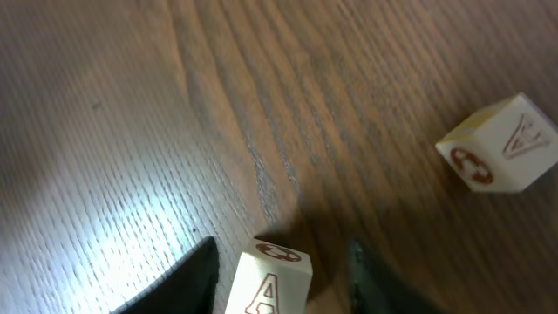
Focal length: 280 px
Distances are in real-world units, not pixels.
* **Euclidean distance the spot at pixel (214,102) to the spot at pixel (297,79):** 4.7 centimeters
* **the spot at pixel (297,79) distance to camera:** 15.4 centimeters
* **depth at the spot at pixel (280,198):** 14.9 centimeters
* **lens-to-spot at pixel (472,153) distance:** 12.1 centimeters
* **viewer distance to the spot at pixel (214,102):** 15.5 centimeters
